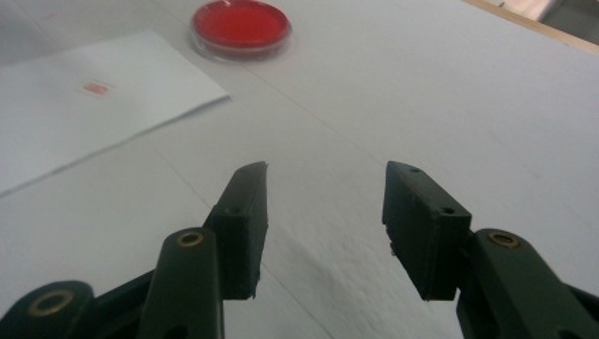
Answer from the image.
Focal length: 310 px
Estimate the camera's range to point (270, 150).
From the viewpoint of this photo, point (270, 150) is 7.1 inches away.
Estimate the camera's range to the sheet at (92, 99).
From the viewpoint of this photo, the sheet at (92, 99) is 7.5 inches away.
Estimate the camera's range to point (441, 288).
From the viewpoint of this photo, point (441, 288) is 2.9 inches away.
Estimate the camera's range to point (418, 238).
From the viewpoint of this photo, point (418, 238) is 3.0 inches away.
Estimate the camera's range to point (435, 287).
From the viewpoint of this photo, point (435, 287) is 2.9 inches away.
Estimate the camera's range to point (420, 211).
From the viewpoint of this photo, point (420, 211) is 3.0 inches away.
